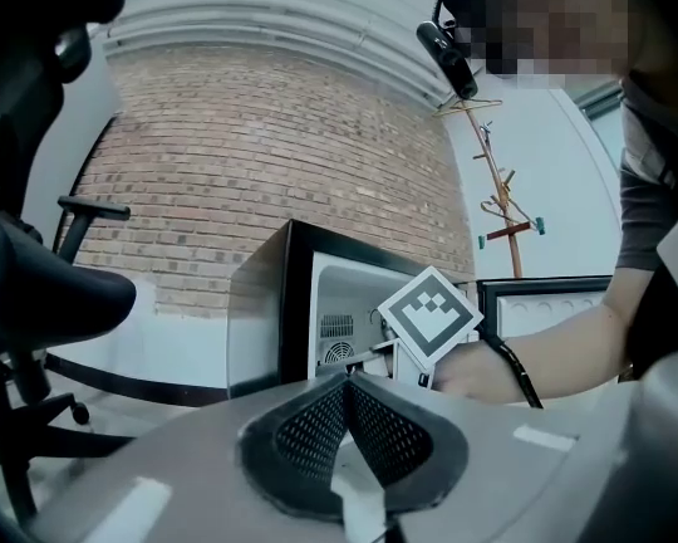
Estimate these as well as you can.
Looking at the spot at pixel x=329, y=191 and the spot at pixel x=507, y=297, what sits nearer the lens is the spot at pixel x=507, y=297.
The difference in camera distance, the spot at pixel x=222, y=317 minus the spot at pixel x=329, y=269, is 0.524 meters.
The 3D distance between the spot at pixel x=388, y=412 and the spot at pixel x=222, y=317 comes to 0.793 meters.
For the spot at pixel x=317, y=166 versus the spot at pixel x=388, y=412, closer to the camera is the spot at pixel x=388, y=412.
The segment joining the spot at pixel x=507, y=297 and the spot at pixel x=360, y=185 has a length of 0.928 meters.
